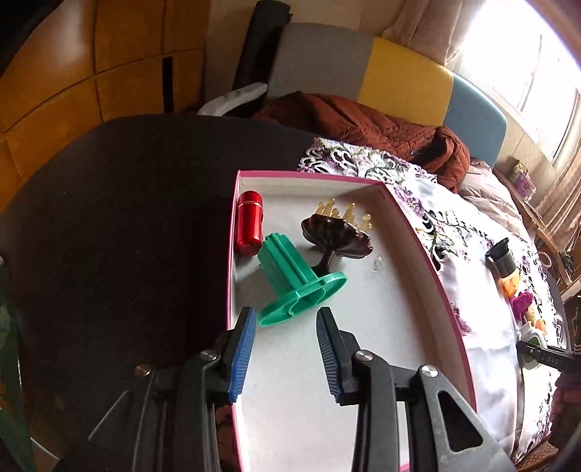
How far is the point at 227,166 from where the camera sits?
29.6cm

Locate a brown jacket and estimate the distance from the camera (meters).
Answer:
[363,123], 0.586 meters

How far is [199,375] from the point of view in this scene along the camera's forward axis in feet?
0.21

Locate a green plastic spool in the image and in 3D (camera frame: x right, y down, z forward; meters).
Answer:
(297, 283), at (0.008, 0.021, 0.153)

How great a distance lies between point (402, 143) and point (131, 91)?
1.03 meters

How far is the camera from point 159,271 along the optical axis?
0.603ft

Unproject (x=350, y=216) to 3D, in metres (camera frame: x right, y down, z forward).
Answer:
(0.051, -0.029, 0.170)

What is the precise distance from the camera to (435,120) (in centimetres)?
65.6

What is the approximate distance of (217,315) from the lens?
0.555 feet

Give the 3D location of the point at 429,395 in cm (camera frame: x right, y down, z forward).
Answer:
(4.8, 4.7, 5.1)

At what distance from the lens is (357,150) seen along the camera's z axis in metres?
0.35

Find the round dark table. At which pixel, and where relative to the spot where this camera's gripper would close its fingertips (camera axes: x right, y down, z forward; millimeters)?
(127, 218), offset (-189, -77, 86)

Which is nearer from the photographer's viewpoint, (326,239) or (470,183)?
(326,239)

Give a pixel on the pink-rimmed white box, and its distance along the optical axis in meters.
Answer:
[387,314], 0.184 meters

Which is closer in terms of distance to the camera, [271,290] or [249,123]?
[271,290]

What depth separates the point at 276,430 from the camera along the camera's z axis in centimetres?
11.8

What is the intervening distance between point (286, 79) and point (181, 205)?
840mm

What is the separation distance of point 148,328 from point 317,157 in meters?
0.33

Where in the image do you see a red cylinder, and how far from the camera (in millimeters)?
[250, 227], 197 millimeters

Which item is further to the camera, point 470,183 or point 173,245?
point 470,183

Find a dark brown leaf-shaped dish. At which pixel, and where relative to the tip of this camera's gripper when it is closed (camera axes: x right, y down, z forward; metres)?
(336, 236), offset (0.039, -0.048, 0.038)

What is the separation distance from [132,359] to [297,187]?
247 millimetres

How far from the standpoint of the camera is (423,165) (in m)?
0.55
